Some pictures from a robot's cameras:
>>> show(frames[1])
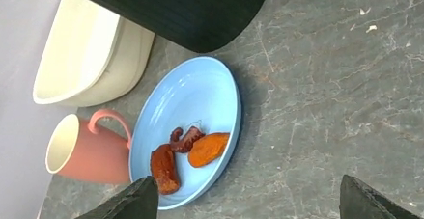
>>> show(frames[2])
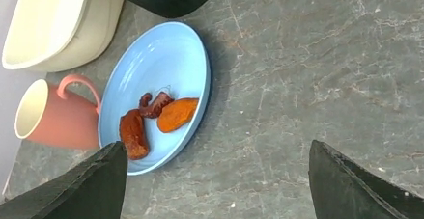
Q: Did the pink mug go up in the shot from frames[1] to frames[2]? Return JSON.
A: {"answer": "yes"}
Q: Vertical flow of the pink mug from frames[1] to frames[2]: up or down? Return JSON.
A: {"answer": "up"}
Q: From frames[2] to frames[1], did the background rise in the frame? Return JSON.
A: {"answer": "no"}
